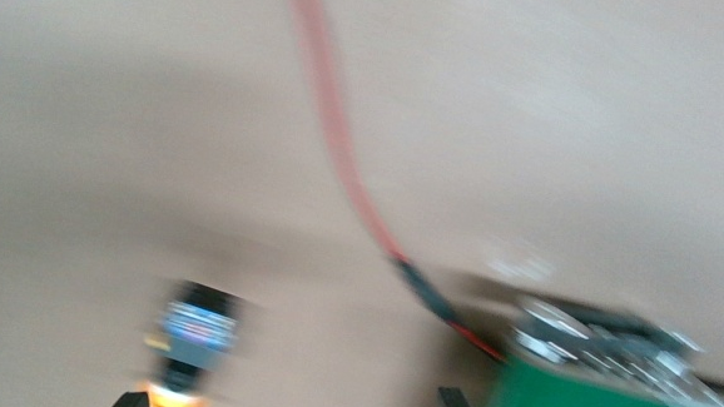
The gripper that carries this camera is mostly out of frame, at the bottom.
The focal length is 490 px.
> Forward distance along the tool axis, fingertips to the yellow button seen at (x=177, y=405), in cm?
12.7 centimeters
> Should the end effector go left or right so it's aligned with the yellow button seen at (x=177, y=405)?
left
